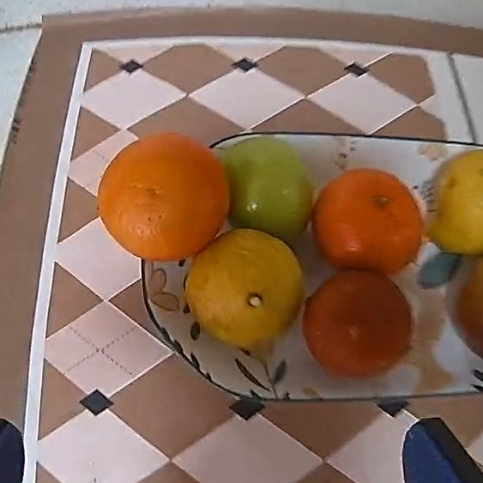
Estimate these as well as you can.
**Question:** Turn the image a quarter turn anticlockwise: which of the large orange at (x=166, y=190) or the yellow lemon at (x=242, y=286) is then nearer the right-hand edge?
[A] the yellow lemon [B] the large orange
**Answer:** A

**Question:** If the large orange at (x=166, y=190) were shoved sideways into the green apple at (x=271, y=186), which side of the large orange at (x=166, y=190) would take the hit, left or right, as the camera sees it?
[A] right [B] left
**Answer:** A

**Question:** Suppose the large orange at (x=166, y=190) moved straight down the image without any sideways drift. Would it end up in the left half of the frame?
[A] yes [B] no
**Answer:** A

